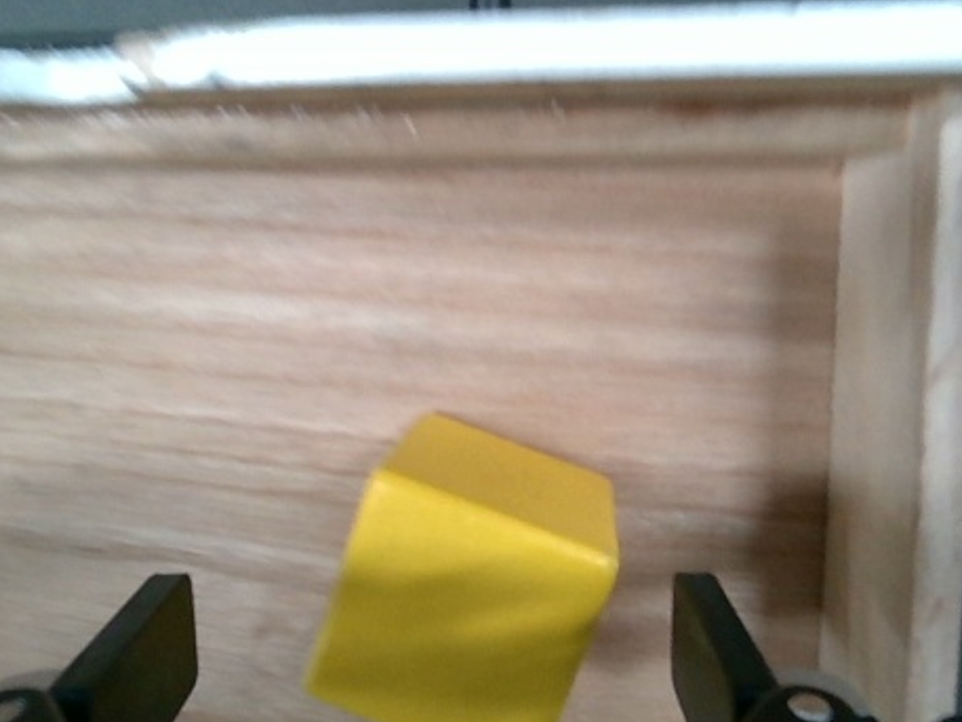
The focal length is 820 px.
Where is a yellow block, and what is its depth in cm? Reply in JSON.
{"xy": [481, 558], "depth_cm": 16.5}
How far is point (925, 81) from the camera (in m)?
0.136
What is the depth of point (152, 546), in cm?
24.2
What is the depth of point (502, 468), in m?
0.197
